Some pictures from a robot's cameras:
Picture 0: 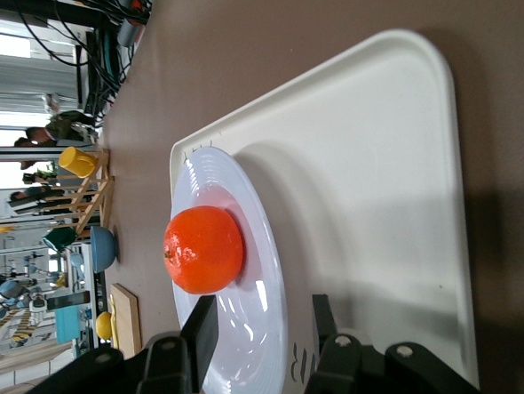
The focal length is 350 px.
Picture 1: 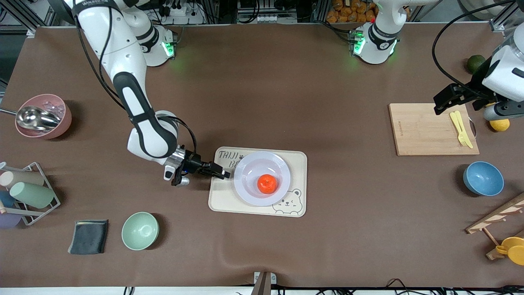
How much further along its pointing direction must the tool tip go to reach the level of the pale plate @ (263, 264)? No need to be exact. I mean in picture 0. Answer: 62 mm.
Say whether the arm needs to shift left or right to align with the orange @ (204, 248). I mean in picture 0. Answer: Left.
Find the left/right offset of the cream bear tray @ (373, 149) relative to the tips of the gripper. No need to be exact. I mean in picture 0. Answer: Right by 56 mm.
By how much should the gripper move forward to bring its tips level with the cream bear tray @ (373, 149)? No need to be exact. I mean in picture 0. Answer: 24 mm.
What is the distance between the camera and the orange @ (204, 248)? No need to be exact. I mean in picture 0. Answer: 268 mm.
